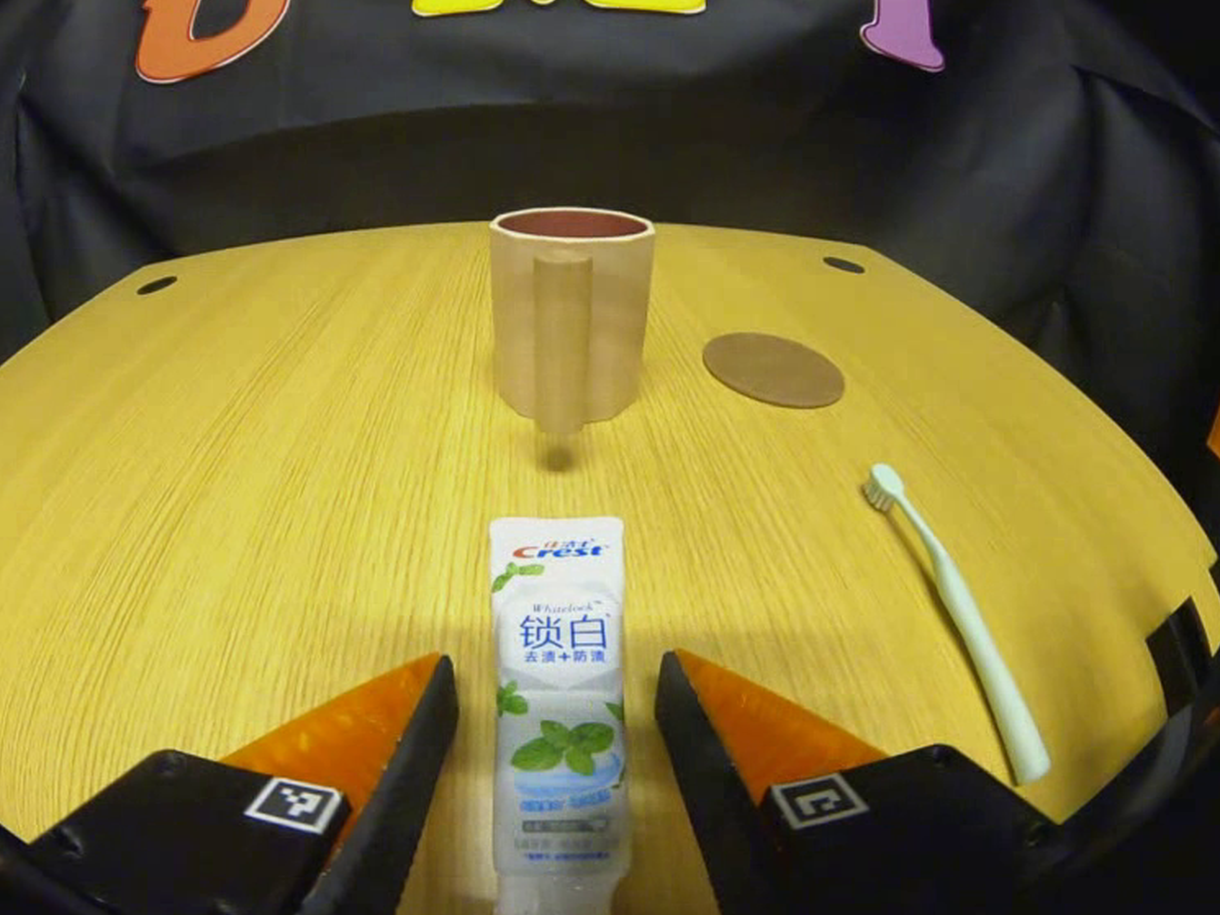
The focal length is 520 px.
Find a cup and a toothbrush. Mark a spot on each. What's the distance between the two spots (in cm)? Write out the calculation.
Cup: at (570, 251), depth ≈ 18.4 cm
Toothbrush: at (883, 488), depth ≈ 19.7 cm
Gap in the image plane ≈ 17.2 cm
Depth gap = 19.7 - 18.4 = 1.3 cm
Straight-line distance = √(gap in the image plane² + depth gap²) = √(17.2² + 1.3²) = 17.2 cm
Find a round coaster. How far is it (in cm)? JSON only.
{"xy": [773, 369], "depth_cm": 29.1}
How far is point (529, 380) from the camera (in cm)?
23.2
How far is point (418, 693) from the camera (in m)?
0.12
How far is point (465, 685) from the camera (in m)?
0.14
